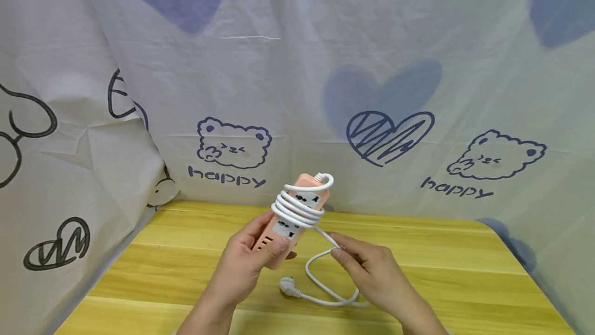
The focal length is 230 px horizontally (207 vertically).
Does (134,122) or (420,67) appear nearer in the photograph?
(420,67)

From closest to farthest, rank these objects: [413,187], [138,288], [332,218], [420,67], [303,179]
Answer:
[303,179], [420,67], [138,288], [413,187], [332,218]

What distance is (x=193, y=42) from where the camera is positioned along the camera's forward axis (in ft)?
1.365

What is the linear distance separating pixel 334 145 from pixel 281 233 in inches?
11.35

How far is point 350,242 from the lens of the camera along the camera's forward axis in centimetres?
35.7

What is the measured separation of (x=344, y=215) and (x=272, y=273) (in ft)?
0.927

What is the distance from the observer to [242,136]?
21.45 inches

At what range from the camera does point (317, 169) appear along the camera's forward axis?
0.600 m

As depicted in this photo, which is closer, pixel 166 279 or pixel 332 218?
pixel 166 279

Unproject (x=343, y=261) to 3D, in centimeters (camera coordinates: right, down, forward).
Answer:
(6.7, 15.6, 35.3)

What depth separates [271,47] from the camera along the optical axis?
0.414 metres

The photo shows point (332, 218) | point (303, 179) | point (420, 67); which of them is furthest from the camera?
point (332, 218)

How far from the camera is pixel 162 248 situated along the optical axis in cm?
59.9

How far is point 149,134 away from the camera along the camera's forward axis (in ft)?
1.805

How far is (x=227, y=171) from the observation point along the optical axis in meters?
0.623

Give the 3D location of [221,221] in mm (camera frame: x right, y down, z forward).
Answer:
(-223, 171, 672)

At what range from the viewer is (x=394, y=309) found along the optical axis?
302 millimetres

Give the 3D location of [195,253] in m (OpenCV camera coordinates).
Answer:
(-0.260, 0.239, 0.585)

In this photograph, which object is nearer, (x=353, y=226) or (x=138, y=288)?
(x=138, y=288)

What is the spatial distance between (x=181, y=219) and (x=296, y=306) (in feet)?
1.361

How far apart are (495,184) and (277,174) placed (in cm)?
57.9

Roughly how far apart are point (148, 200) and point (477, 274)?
0.875m

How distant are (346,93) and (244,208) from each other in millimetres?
476
